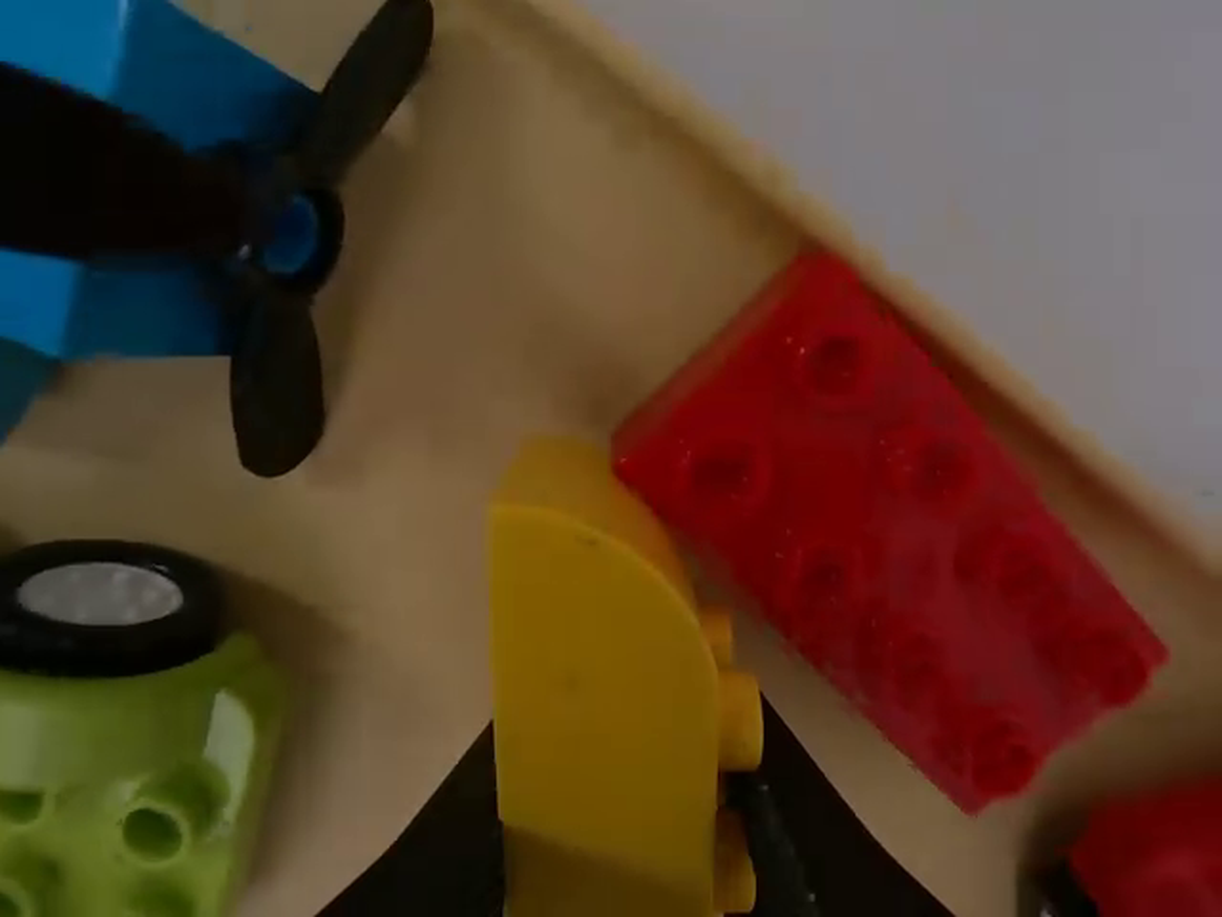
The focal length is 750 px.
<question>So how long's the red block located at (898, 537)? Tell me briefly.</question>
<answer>Judging from the image, the red block located at (898, 537) is about 7.1cm long.</answer>
